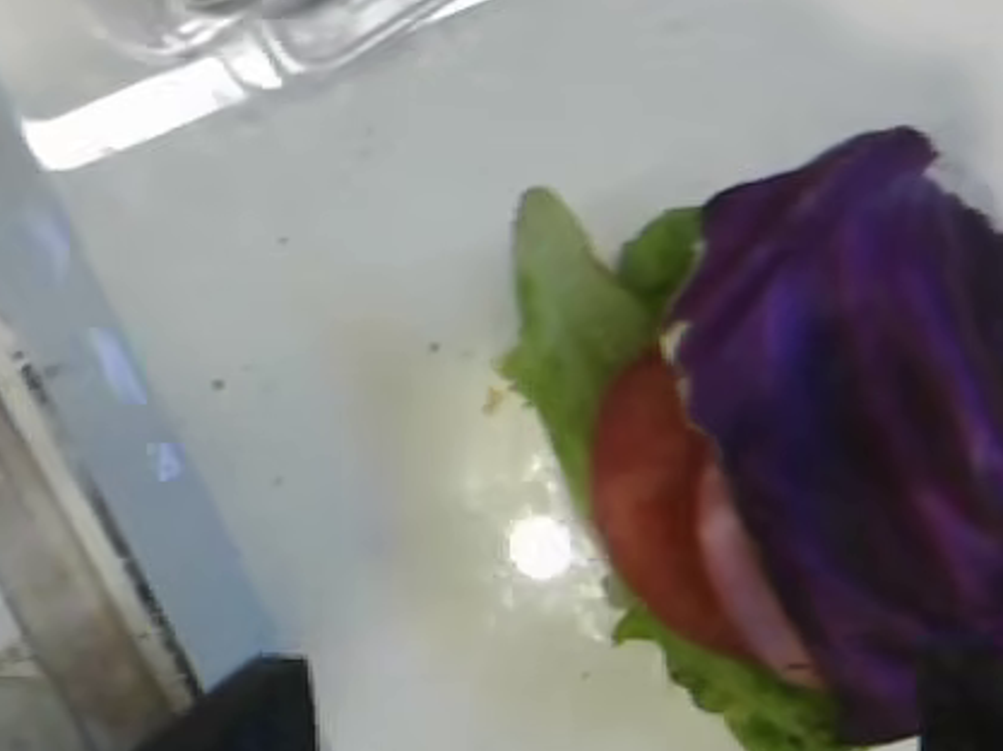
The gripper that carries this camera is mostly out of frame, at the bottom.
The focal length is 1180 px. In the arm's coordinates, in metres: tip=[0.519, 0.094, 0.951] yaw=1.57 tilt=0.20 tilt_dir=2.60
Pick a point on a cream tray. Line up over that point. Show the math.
Cream tray: pixel (443, 740)
Where the gripper would land: (550, 491)
Error right in the picture ~ -0.023 m
Error up in the picture ~ -0.053 m
Picture right, in the arm's axes = (cos(yaw), sin(yaw)) = (cos(1.57), sin(1.57)) = (0.001, 1.000)
Picture up, in the arm's axes = (-sin(yaw), cos(yaw)) = (-1.000, 0.001)
Move = error right * picture right + error up * picture up = -0.023 * (0.001, 1.000) + (-0.053) * (-1.000, 0.001) = (0.053, -0.023) m
Target = tip + move = (0.519, 0.094) + (0.053, -0.023) = (0.572, 0.071) m
Length of the move = sqrt(0.053**2 + (-0.023)**2) = 0.058 m
Already lined up (within 0.02 m)? 0.058 >= 0.02, so no
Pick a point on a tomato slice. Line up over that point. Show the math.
Tomato slice: pixel (645, 504)
Where the gripper would land: (550, 491)
Error right in the picture ~ 0.013 m
Error up in the picture ~ 0.006 m
Picture right, in the arm's axes = (cos(yaw), sin(yaw)) = (cos(1.57), sin(1.57)) = (0.001, 1.000)
Picture up, in the arm's axes = (-sin(yaw), cos(yaw)) = (-1.000, 0.001)
Move = error right * picture right + error up * picture up = 0.013 * (0.001, 1.000) + 0.006 * (-1.000, 0.001) = (-0.006, 0.013) m
Target = tip + move = (0.519, 0.094) + (-0.006, 0.013) = (0.513, 0.107) m
Length of the move = sqrt((-0.006)**2 + 0.013**2) = 0.014 m
Already lined up (within 0.02 m)? 0.014 < 0.02, so yes
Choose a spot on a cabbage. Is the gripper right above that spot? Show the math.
Cabbage: pixel (898, 424)
Where the gripper would land: (550, 491)
Error right in the picture ~ 0.050 m
Error up in the picture ~ 0.022 m
Picture right, in the arm's axes = (cos(yaw), sin(yaw)) = (cos(1.57), sin(1.57)) = (0.001, 1.000)
Picture up, in the arm's axes = (-sin(yaw), cos(yaw)) = (-1.000, 0.001)
Move = error right * picture right + error up * picture up = 0.050 * (0.001, 1.000) + 0.022 * (-1.000, 0.001) = (-0.022, 0.050) m
Target = tip + move = (0.519, 0.094) + (-0.022, 0.050) = (0.497, 0.144) m
Length of the move = sqrt((-0.022)**2 + 0.050**2) = 0.055 m
Lined up (within 0.02 m)? 0.055 >= 0.02, so no
